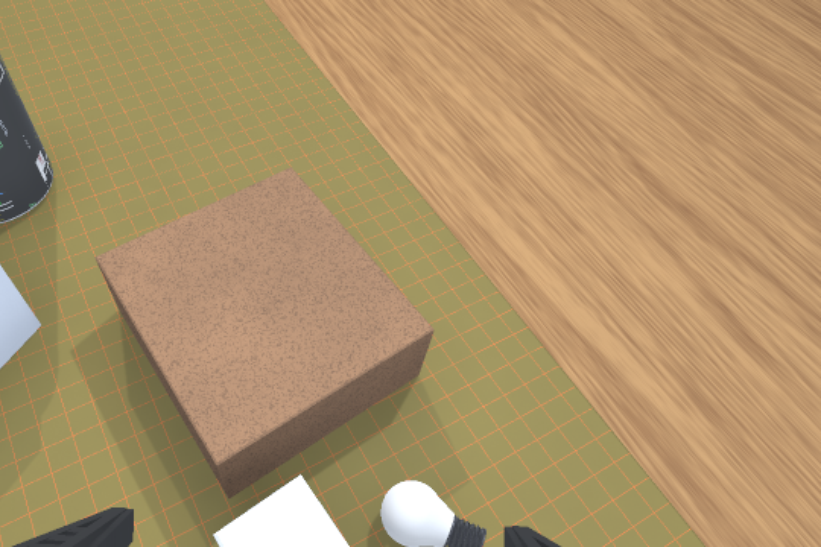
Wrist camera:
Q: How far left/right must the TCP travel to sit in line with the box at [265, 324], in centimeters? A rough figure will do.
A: left by 3cm
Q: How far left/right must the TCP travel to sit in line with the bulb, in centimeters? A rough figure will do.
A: right by 4cm
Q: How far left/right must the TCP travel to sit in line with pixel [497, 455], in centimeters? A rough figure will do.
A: right by 7cm
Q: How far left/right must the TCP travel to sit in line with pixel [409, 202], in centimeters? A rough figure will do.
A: right by 4cm
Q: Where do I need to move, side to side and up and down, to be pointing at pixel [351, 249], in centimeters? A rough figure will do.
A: right by 1cm, up by 7cm
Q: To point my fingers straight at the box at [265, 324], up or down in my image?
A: up
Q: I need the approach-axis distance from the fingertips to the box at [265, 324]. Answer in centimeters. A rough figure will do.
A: 12cm
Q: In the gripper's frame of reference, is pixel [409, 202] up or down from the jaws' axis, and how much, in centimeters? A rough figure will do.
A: up by 11cm
